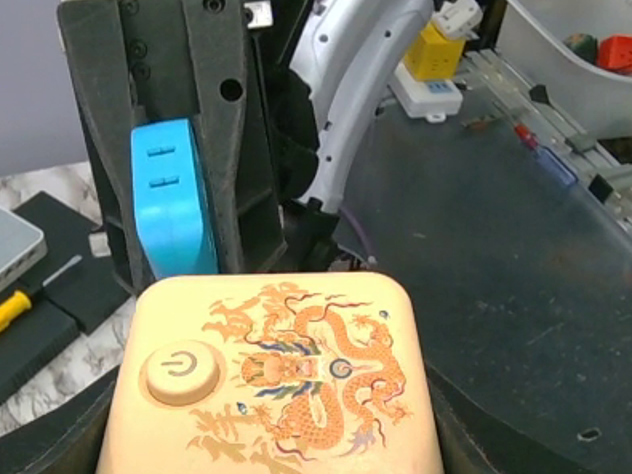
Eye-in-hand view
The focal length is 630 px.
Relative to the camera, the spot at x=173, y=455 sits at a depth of four inches.
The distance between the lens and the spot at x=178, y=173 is six inches.
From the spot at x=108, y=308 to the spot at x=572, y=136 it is twenty-seven inches.
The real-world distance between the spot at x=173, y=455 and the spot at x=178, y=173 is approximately three inches.
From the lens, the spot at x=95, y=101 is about eight inches away.
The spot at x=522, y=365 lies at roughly twenty-five inches from the camera.
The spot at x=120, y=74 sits nine inches from the camera.
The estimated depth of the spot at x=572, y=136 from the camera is thirty-seven inches.
